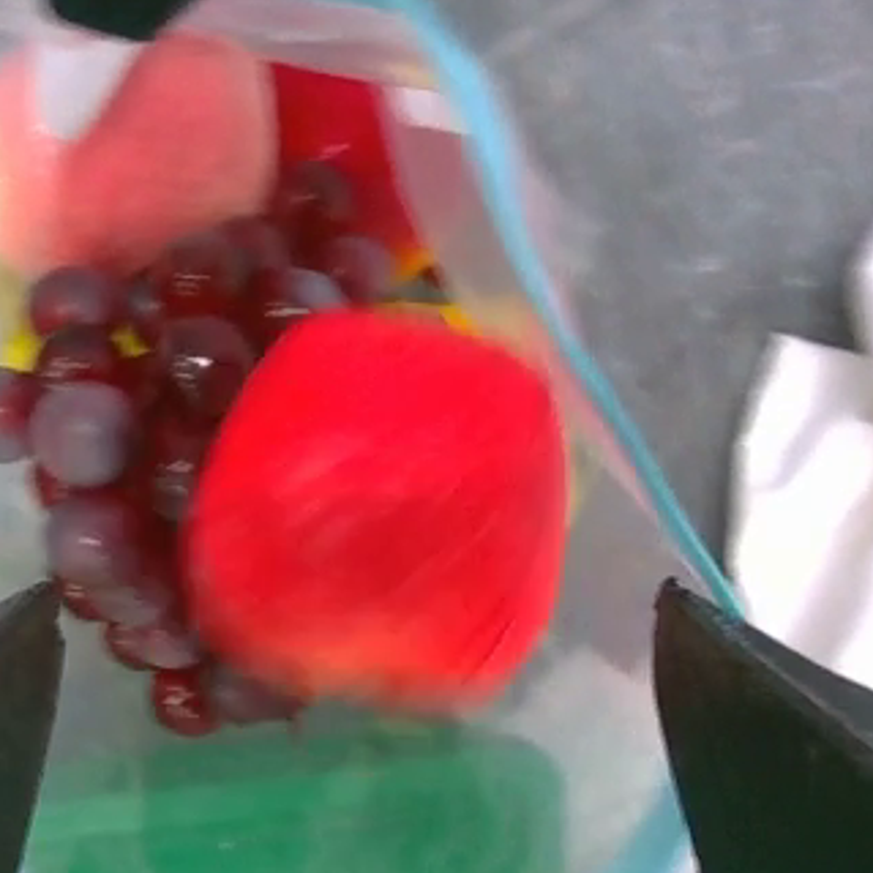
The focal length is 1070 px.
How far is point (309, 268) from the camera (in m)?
0.238
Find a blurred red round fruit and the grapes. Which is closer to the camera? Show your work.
Blurred red round fruit: at (375, 508), depth ≈ 16.1 cm
Grapes: at (107, 440), depth ≈ 19.1 cm
Comparison: 16.1 < 19.1
Closer: blurred red round fruit
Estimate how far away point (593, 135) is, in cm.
36.9
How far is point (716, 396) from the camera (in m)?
0.397
